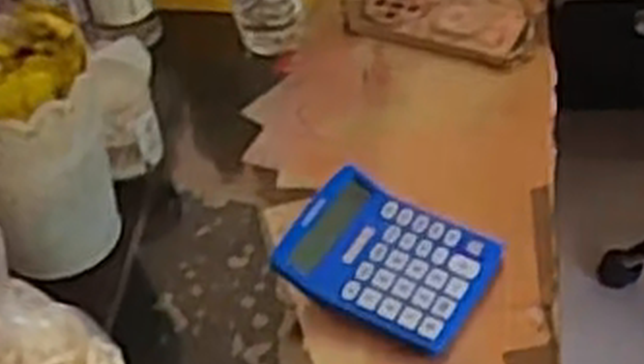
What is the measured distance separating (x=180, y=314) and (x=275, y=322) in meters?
0.075

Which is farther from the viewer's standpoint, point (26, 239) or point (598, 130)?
point (598, 130)

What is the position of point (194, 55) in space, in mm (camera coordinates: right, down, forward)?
(-132, -131, 1248)

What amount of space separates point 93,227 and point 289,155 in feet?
0.596

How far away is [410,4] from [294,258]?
1.206ft

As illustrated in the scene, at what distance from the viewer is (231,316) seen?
90.2 cm

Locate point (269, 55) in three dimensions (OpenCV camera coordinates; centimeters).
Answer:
(-5.0, -12.2, 114.9)

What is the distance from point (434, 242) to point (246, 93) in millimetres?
359

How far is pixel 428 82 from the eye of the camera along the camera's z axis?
3.536ft

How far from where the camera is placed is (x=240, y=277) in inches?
36.38

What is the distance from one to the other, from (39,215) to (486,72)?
0.423 m

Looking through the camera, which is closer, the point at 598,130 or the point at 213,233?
the point at 213,233

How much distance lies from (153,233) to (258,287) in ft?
0.640

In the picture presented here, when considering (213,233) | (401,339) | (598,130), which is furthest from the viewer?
(598,130)

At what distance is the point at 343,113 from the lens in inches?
41.55

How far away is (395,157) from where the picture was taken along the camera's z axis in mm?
1032

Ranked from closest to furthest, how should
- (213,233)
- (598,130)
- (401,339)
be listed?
1. (401,339)
2. (213,233)
3. (598,130)

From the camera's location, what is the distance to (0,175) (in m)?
0.864

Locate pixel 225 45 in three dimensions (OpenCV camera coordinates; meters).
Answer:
(-0.100, -0.141, 1.242)

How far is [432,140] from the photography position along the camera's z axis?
1044 mm

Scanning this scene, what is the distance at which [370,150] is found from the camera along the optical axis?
103.6cm

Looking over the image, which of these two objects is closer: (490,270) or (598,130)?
(490,270)

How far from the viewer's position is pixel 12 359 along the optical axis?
0.784 m
